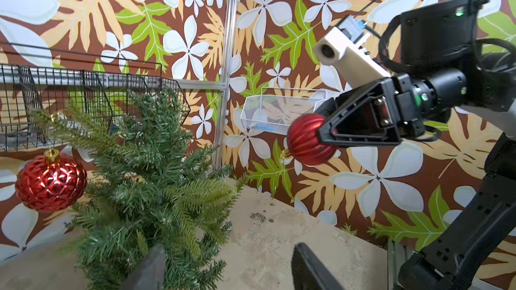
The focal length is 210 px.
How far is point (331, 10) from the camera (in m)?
0.693
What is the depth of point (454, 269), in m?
0.366
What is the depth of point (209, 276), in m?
0.281
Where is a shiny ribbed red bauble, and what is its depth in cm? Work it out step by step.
Location: (305, 142)
Edge pixels: (300, 116), (318, 165)
Span in pixels = √((318 − 300)² + (165 − 116)²) = 52 px
True span ≈ 5.6 cm
Depth = focal length × true span / span in pixels = 210 × 5.6 / 52 = 22.6 cm
